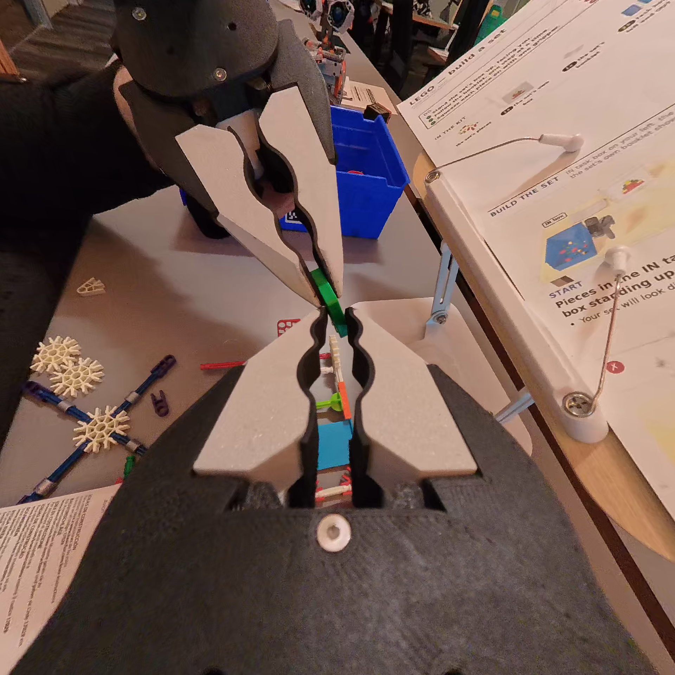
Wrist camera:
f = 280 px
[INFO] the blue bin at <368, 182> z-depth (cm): 37.0
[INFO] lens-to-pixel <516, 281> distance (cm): 18.2
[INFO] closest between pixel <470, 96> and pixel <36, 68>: pixel <470, 96>
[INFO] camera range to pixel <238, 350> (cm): 30.8
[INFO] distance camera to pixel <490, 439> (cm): 7.1
